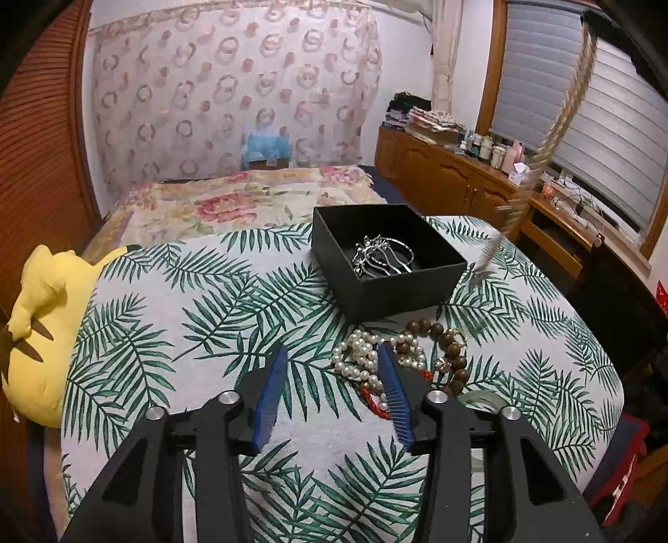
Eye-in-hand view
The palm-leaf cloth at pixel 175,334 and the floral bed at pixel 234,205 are 928 mm apart.
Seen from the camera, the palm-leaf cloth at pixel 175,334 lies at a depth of 204 mm.
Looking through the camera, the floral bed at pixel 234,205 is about 1002 mm away.
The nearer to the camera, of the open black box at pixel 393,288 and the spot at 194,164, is the open black box at pixel 393,288.
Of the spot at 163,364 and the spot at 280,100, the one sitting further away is the spot at 280,100.
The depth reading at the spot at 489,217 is 1223 mm.
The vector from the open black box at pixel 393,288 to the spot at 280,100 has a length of 1997 mm.
